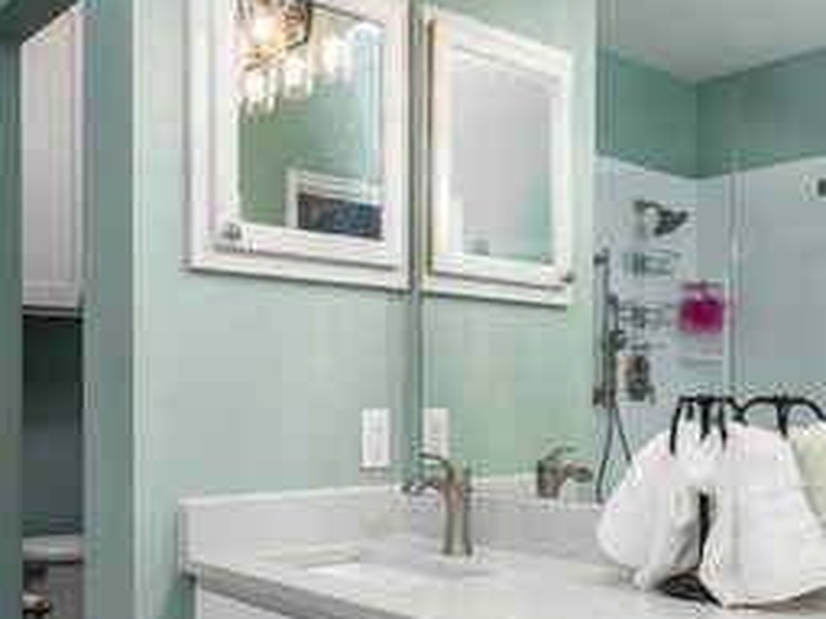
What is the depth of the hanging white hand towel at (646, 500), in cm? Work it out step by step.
Edges: (653, 436), (653, 588)
True size: about 24.2 cm
Size in the image = 588 - 436 = 152 px
Focal length: about 970 px
Depth = focal length * true size / size in the image = 970 * 24.2 / 152 = 154.4 cm
